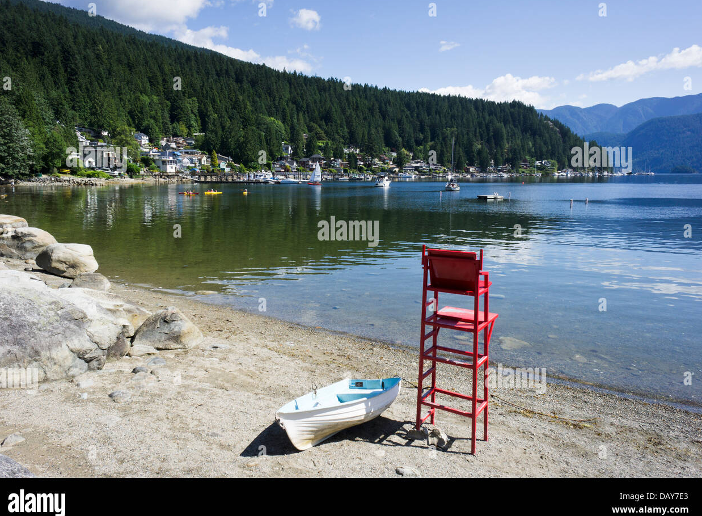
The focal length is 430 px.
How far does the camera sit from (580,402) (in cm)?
1012

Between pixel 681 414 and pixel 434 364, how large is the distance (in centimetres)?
616

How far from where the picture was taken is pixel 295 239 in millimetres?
38374

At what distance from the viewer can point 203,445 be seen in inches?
284

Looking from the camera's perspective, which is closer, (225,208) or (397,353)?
(397,353)

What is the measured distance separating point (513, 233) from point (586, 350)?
113 ft

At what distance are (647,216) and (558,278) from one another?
54415mm

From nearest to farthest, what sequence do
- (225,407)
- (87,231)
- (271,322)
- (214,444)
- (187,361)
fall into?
(214,444) < (225,407) < (187,361) < (271,322) < (87,231)

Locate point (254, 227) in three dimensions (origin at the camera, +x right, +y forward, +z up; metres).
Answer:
(-10.16, 45.50, 3.20)

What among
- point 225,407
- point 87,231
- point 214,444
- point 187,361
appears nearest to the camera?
point 214,444

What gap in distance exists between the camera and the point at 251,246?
33886 mm

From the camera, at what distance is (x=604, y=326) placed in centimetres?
1630

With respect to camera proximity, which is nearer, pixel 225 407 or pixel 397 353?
pixel 225 407

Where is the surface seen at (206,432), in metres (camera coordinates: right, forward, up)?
(-2.57, 7.67, -3.12)

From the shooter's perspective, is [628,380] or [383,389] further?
[628,380]

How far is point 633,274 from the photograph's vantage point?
26.5 meters

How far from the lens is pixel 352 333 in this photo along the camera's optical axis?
49.2 ft

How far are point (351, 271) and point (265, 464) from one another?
18.9 meters

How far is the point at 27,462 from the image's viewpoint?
640 cm

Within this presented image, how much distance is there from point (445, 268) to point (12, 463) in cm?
657

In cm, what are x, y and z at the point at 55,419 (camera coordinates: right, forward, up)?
(-535, 779, -293)

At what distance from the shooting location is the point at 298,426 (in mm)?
7074

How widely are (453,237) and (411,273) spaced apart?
17.8 meters
